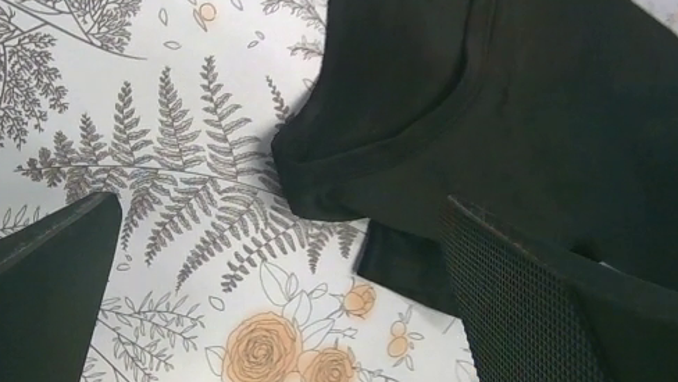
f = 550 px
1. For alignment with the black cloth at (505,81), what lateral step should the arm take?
118 millimeters right, more or less.
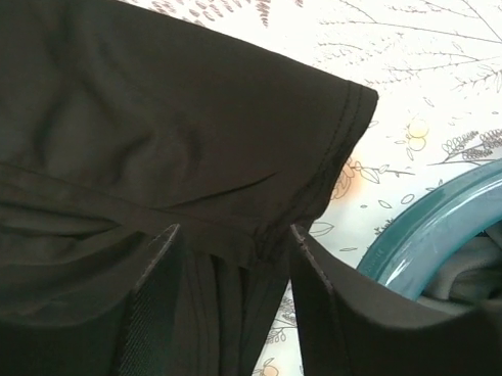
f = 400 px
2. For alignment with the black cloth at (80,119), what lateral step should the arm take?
86 millimeters left, more or less.
